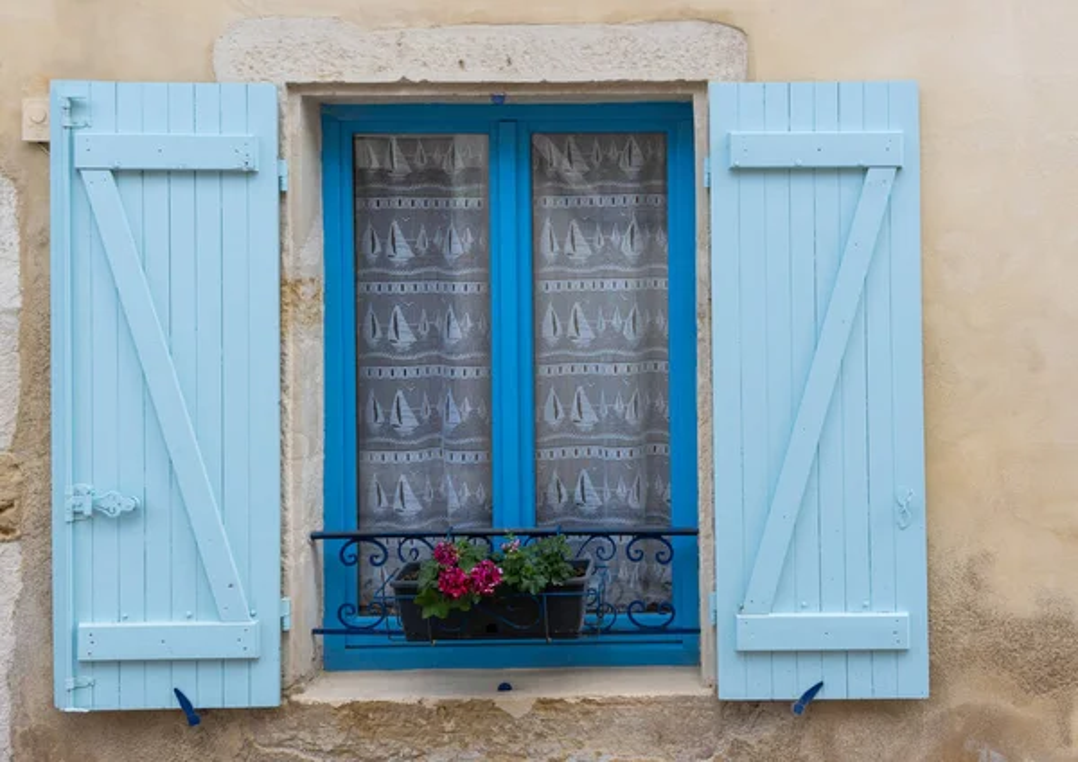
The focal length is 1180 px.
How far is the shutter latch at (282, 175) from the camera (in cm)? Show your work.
Endpoints: (282, 158), (283, 193)
Physical span ≈ 9.6 cm
Span in pixels = √((283 − 282)² + (193 − 158)²) = 35 px
Depth = focal length × physical span / span in pixels = 1180 × 9.6 / 35 = 323.7 cm
